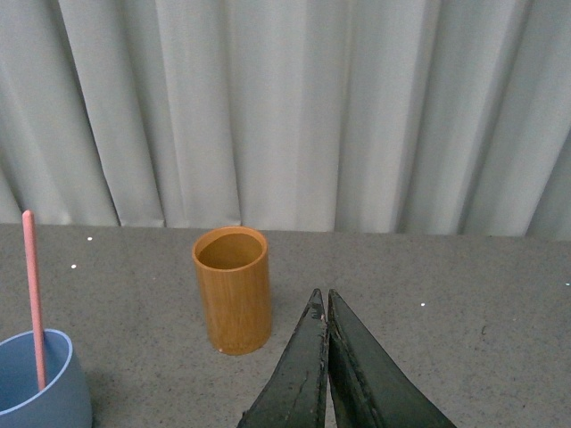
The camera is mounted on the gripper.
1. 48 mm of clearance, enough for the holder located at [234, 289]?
No.
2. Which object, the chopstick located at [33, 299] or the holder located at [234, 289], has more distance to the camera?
Farther: the holder
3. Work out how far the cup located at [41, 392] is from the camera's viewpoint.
25.8 cm, roughly.
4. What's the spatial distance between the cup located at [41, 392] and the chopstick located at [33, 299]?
~6.9 cm
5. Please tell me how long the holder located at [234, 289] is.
My estimate is 15.0 cm.
